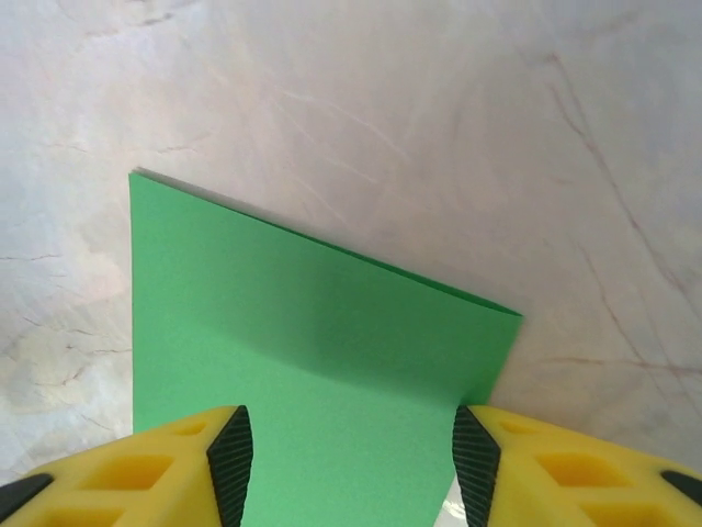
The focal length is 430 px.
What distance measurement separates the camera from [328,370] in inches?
4.07

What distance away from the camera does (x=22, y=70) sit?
0.115 meters

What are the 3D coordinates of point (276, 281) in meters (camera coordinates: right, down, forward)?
(-0.016, 0.004, 0.101)

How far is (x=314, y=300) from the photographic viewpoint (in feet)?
0.324

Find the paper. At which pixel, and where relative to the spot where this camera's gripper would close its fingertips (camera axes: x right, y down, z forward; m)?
[319,342], offset (-0.008, -0.017, 0.009)

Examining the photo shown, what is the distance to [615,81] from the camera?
64 millimetres

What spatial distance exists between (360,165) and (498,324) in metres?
0.041

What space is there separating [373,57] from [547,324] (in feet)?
0.191

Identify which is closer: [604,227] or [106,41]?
[604,227]

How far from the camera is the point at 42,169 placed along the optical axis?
12.4cm

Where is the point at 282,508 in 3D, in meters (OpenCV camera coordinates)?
(-0.019, 0.072, 0.126)

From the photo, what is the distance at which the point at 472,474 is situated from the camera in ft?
0.266

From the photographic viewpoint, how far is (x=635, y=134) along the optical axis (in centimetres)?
6.5

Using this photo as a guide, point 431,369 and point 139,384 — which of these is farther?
point 139,384

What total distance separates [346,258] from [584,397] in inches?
2.10

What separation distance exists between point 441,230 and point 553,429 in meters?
0.041

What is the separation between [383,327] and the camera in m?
0.093

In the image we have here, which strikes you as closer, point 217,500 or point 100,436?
point 217,500
